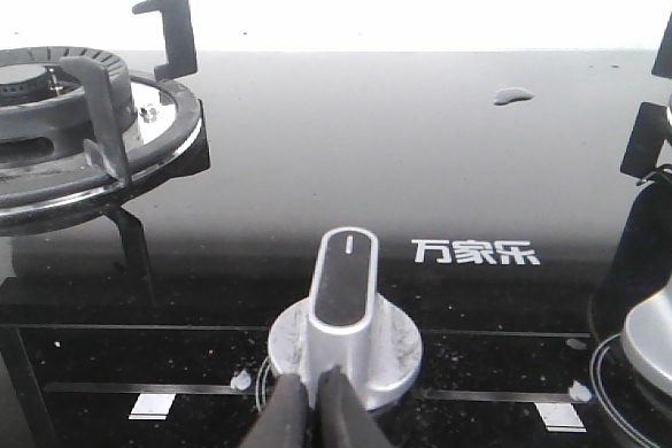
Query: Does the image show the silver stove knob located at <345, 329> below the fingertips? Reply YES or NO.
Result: NO
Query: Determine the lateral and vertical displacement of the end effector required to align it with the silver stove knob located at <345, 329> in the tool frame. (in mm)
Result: 8 mm right, then 13 mm up
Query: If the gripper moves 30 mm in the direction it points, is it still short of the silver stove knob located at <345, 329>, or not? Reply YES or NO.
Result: NO
